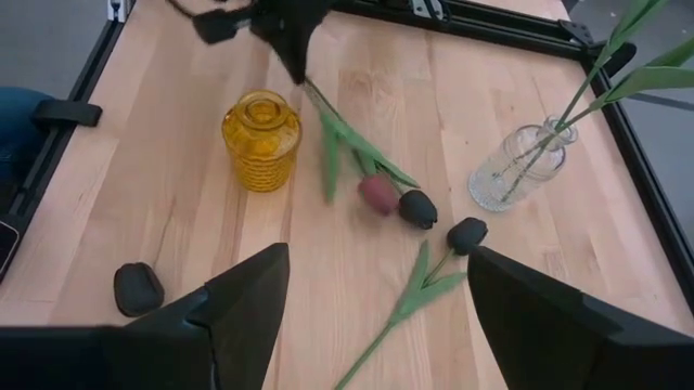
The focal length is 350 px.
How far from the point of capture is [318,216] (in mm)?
372

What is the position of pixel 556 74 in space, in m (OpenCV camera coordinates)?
(0.353, -0.208, 0.589)

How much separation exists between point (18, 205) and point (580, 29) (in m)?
0.843

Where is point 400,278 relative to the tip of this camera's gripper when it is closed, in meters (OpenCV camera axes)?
(0.042, 0.066, 0.249)

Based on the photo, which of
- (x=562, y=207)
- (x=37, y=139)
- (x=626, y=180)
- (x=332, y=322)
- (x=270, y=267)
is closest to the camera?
(x=270, y=267)

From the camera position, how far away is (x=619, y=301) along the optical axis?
0.403 metres

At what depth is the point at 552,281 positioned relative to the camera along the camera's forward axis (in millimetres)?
80

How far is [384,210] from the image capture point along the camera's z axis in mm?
368

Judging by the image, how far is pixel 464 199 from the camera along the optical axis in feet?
1.390

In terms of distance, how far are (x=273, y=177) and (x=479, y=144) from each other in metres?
0.285

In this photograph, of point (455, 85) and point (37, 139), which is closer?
point (37, 139)

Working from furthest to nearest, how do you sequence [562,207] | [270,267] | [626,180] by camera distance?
[626,180] > [562,207] > [270,267]

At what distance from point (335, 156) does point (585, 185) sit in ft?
1.146

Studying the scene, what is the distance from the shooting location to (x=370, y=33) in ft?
1.742

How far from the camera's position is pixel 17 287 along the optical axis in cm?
28.3

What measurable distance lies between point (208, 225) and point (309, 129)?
16.2 centimetres

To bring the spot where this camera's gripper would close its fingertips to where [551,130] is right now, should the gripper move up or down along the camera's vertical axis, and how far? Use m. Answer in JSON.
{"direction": "up", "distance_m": 0.082}

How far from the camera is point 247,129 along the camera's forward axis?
30.0 cm

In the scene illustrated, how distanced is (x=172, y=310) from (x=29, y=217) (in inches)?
13.88

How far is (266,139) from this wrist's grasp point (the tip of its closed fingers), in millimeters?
224

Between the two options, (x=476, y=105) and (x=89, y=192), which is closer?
(x=89, y=192)

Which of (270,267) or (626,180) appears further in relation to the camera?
(626,180)

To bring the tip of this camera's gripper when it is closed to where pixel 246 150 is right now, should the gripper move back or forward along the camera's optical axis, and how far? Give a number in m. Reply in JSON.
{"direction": "forward", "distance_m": 0.196}

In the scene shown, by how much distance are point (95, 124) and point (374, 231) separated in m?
0.315

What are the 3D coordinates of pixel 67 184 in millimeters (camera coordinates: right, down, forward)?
(-267, -11, 330)

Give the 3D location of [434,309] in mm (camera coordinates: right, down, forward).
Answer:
(86, 113, 352)

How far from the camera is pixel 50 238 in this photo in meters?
0.305
